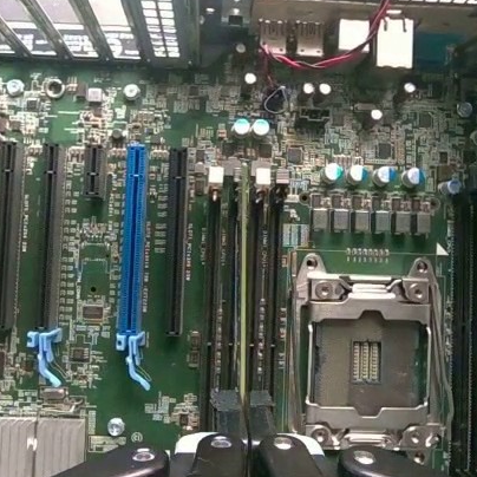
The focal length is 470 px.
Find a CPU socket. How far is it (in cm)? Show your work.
Pixel: (363, 353)
Edges: (308, 359), (431, 355)
Apparent size = √((431 - 308)² + (359 - 355)²) = 123 px
Physical size ≈ 6.2 cm
Distance = focal length × physical size / apparent size = 470 × 6.2 / 123 = 23.7 cm
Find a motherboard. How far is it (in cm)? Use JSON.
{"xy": [103, 117], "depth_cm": 23.4}
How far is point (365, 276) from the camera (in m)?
0.230
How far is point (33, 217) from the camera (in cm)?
23.0
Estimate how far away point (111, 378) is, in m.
0.226
